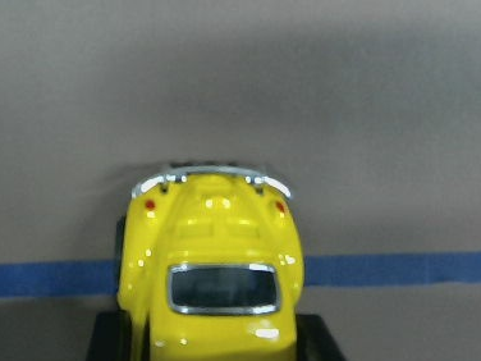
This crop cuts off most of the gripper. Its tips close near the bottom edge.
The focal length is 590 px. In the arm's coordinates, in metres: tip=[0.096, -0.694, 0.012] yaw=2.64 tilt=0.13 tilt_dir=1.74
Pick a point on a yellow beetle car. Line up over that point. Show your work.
Yellow beetle car: at (210, 287)
Going straight down, the gripper lands at: (206, 347)
Gap right in the picture: about -0.003 m
Gap up in the picture: about 0.028 m
Picture right, in the arm's axes = (cos(yaw), sin(yaw)) = (cos(2.64), sin(2.64)) = (-0.877, 0.481)
Picture up, in the arm's axes = (-sin(yaw), cos(yaw)) = (-0.481, -0.877)
Move = gap right * picture right + gap up * picture up = -0.003 * (-0.877, 0.481) + 0.028 * (-0.481, -0.877) = (-0.011, -0.026) m
New position = tip + move = (0.096, -0.694) + (-0.011, -0.026) = (0.085, -0.720) m
Distance to move = sqrt((-0.011)^2 + (-0.026)^2) = 0.028 m
Already lined up (within 0.02 m)? 0.028 >= 0.02, so no
